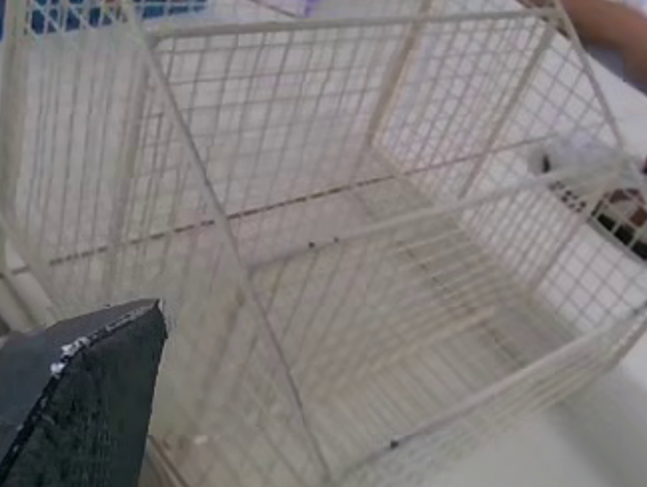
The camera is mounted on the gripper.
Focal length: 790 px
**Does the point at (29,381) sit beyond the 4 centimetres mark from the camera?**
yes

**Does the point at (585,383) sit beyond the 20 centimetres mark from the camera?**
yes

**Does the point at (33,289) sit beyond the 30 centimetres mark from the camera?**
yes

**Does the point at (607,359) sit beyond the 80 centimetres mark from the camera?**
no

